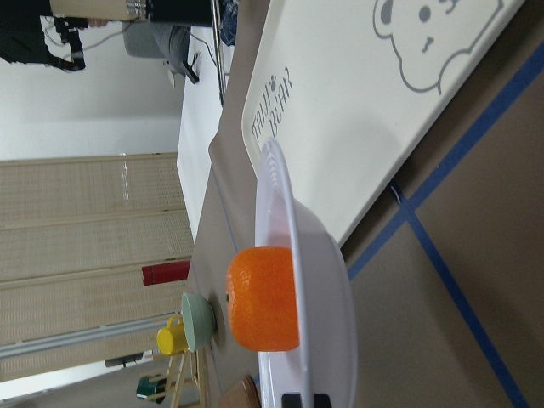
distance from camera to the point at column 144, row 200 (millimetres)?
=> 2268 mm
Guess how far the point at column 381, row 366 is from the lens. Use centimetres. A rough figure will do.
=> 33 cm
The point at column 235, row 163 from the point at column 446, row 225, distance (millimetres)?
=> 432 mm
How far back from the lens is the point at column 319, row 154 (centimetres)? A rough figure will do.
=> 39 cm
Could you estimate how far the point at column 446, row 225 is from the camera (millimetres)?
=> 254 mm
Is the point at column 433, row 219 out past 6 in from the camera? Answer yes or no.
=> yes
